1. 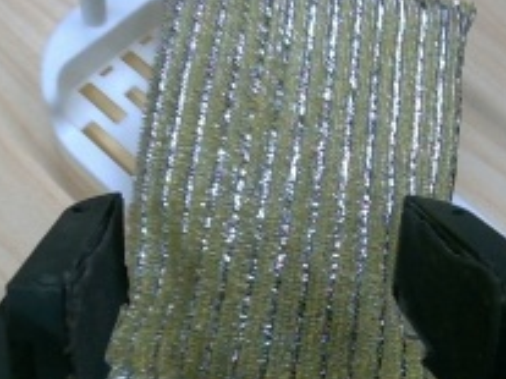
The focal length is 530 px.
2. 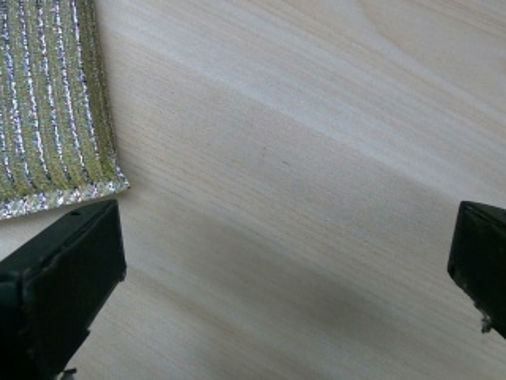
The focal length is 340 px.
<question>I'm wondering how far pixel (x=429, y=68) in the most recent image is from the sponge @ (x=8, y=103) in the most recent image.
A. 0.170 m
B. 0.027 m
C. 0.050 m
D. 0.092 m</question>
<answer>A.</answer>
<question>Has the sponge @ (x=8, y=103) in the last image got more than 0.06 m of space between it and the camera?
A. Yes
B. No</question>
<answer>A.</answer>
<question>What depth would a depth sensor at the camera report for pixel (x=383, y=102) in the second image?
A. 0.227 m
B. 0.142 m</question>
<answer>B.</answer>
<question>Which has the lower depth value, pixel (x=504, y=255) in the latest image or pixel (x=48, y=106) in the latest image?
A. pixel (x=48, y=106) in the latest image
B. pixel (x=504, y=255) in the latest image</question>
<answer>B.</answer>
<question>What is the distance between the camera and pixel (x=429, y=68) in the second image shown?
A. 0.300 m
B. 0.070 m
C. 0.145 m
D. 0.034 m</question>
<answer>C.</answer>
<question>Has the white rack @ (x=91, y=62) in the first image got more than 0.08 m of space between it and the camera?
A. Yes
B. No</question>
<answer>A.</answer>
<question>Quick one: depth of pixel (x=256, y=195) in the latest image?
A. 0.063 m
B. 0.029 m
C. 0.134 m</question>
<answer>C.</answer>
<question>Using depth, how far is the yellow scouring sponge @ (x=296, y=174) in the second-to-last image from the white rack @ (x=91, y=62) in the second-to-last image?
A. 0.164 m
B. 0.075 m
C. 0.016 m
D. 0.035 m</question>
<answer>B.</answer>
